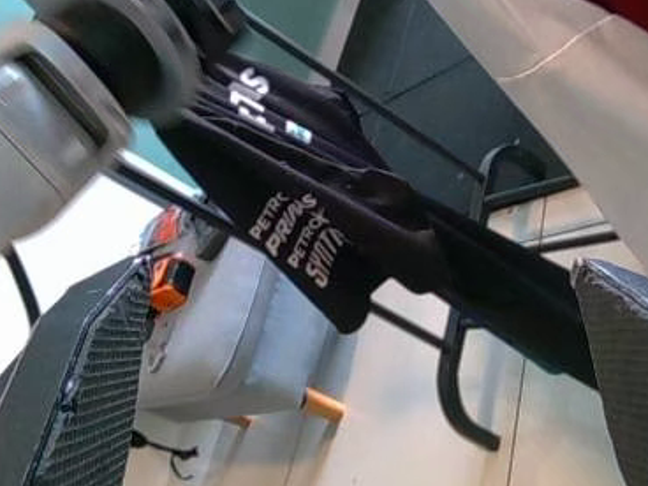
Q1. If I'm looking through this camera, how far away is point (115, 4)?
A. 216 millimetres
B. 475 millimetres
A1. A

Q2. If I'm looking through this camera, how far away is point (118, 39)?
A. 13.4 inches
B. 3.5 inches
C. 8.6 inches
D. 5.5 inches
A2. C

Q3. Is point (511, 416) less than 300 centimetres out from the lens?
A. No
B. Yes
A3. B

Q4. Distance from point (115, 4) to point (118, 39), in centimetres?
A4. 1.1 centimetres

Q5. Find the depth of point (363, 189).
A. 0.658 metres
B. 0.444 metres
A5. A

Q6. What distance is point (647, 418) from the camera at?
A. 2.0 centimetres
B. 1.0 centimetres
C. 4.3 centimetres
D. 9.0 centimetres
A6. D

